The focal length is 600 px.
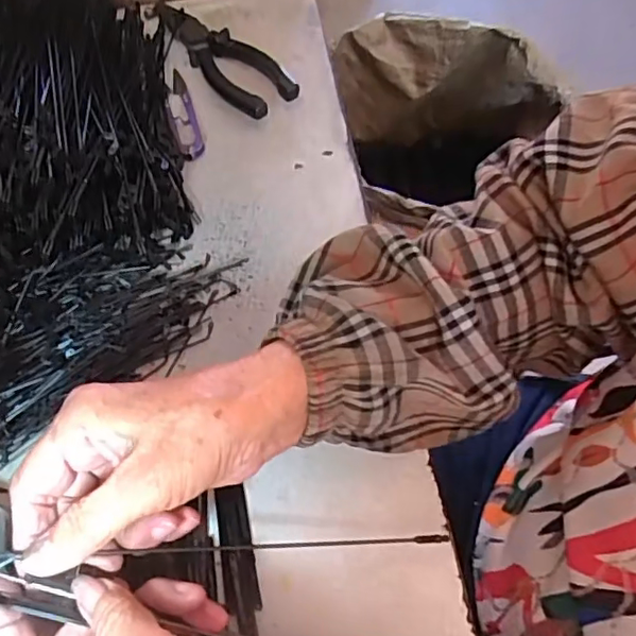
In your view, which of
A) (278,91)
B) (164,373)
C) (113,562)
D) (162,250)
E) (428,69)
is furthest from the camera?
(428,69)

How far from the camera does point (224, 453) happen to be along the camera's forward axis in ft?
0.801

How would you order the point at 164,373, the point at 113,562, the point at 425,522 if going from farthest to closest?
1. the point at 164,373
2. the point at 425,522
3. the point at 113,562

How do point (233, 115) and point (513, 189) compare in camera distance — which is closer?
point (513, 189)

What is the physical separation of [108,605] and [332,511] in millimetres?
129

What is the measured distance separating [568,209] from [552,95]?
0.514 metres

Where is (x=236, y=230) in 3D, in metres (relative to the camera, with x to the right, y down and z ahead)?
(-0.058, -0.059, 0.409)

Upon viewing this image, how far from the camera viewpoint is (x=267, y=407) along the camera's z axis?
253mm

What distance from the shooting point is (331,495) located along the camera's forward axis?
0.319 m

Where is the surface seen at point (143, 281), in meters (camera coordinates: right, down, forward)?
(-0.114, -0.023, 0.379)

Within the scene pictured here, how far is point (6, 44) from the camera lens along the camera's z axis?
427 millimetres

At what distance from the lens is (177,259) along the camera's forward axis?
395 millimetres

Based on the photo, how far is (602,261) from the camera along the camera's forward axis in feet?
0.940

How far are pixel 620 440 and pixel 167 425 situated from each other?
200 millimetres

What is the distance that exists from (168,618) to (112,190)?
0.862 ft

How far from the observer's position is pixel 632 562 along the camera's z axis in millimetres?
278

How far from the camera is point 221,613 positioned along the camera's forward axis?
239 millimetres

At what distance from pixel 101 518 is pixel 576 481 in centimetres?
23.2

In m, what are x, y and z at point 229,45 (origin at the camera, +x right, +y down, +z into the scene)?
(-0.075, -0.221, 0.493)

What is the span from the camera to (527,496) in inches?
14.75

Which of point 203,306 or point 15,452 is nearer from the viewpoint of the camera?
point 15,452

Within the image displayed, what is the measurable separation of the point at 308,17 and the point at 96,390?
40.5 centimetres

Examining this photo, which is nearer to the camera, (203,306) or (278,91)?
(203,306)
